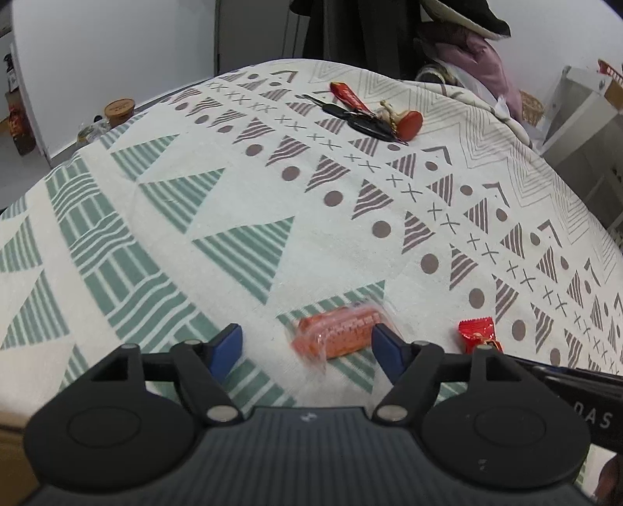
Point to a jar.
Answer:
(118, 111)

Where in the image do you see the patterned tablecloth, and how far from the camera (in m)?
(241,187), 0.231 m

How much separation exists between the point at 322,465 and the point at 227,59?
1.577m

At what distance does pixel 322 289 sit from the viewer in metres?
0.186

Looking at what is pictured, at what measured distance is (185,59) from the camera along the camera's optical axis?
3.461 ft

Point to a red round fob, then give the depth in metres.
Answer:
(409, 124), 0.299 metres

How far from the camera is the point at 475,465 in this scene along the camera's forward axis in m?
0.039

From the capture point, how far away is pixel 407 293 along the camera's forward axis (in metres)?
0.191

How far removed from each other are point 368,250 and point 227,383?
13.2cm

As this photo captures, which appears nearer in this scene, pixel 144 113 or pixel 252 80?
pixel 144 113

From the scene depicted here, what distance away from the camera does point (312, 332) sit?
0.156 metres

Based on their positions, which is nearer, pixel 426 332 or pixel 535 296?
pixel 426 332

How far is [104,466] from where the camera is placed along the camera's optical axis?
0.035m

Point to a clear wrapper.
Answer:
[336,336]

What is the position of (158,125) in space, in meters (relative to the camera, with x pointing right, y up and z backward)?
(-0.170, 0.151, -0.272)

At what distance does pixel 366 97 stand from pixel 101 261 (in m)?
0.375

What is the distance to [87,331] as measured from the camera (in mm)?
147

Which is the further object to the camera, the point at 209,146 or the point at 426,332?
the point at 209,146

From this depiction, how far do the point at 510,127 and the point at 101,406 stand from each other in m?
0.517

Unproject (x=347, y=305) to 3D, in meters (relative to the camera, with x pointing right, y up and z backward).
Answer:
(0.024, -0.028, -0.173)

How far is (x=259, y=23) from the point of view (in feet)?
3.024
